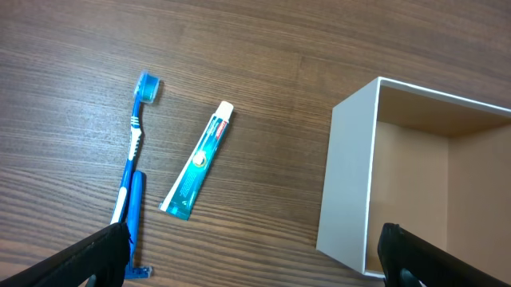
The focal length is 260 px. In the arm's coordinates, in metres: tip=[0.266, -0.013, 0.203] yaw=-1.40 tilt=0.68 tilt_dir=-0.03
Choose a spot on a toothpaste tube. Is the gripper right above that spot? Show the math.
Toothpaste tube: at (176, 206)
Spot straight below the gripper: (226, 210)
Error right in the image ≈ -0.055 m
Error up in the image ≈ 0.004 m
Image right, in the arm's axes = (cos(yaw), sin(yaw)) = (cos(-1.40), sin(-1.40)) = (0.170, -0.985)
Image up, in the arm's axes = (-sin(yaw), cos(yaw)) = (0.985, 0.170)
Move = error right × image right + error up × image up = -0.055 × (0.170, -0.985) + 0.004 × (0.985, 0.170) = (-0.005, 0.055) m
Target = tip + move = (0.266, -0.013) + (-0.005, 0.055) = (0.261, 0.042) m
Length of the move = √((-0.005)² + 0.055²) = 0.055 m
Lined up (within 0.02 m)? 0.055 ≥ 0.02, so no
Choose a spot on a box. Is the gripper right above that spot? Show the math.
Box: at (417, 175)
Spot straight below the gripper: (226, 210)
Error right in the image ≈ 0.261 m
Error up in the image ≈ 0.045 m
Image right, in the arm's axes = (cos(yaw), sin(yaw)) = (cos(-1.40), sin(-1.40)) = (0.170, -0.985)
Image up, in the arm's axes = (-sin(yaw), cos(yaw)) = (0.985, 0.170)
Move = error right × image right + error up × image up = 0.261 × (0.170, -0.985) + 0.045 × (0.985, 0.170) = (0.089, -0.249) m
Target = tip + move = (0.266, -0.013) + (0.089, -0.249) = (0.355, -0.262) m
Length of the move = √(0.089² + (-0.249)²) = 0.264 m
Lined up (within 0.02 m)? 0.264 ≥ 0.02, so no
